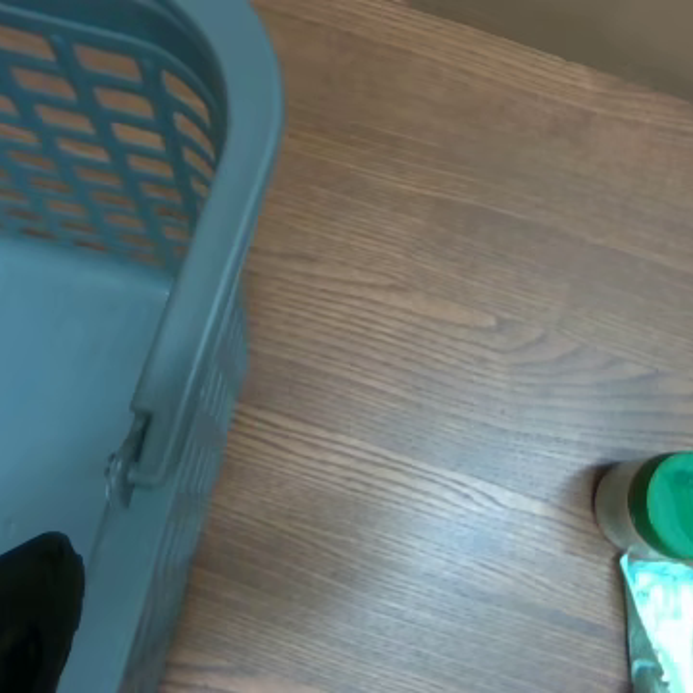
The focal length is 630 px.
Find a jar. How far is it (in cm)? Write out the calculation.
Pixel: (670, 497)
Edges: (671, 453), (671, 557)
Span in pixels = 557 - 453 = 104 px
Actual span ~ 6.1 cm
Depth = focal length * actual span / span in pixels = 630 * 6.1 / 104 = 37.0 cm
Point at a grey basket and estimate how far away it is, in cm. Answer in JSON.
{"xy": [37, 135], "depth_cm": 29.6}
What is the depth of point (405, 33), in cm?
54.2
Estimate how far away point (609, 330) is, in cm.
49.1
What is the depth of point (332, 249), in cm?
48.4
